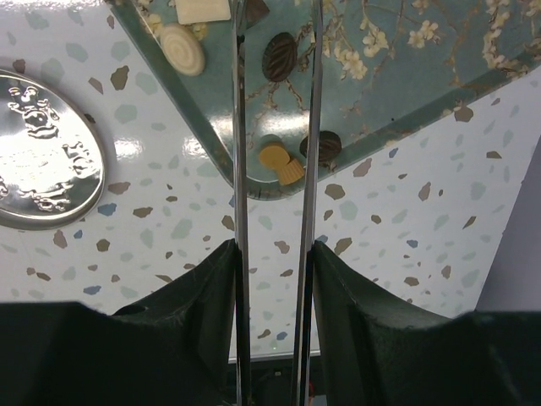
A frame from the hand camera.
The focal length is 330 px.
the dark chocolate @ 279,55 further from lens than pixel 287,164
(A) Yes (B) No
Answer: B
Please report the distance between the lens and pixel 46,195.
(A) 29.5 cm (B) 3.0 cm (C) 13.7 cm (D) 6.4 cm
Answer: A
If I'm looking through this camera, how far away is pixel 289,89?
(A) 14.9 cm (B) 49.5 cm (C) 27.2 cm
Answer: C
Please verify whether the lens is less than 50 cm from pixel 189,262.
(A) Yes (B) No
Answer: A
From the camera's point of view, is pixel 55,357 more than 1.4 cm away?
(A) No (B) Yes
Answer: B
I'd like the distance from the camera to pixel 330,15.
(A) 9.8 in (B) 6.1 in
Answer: A
